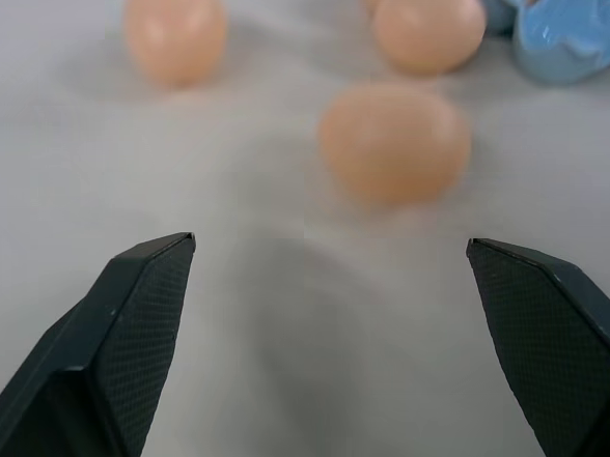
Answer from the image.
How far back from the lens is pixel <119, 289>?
0.068 m

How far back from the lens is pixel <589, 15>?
0.184 m

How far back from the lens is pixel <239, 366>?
0.107 m

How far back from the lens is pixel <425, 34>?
0.172 m

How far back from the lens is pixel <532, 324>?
0.076 m

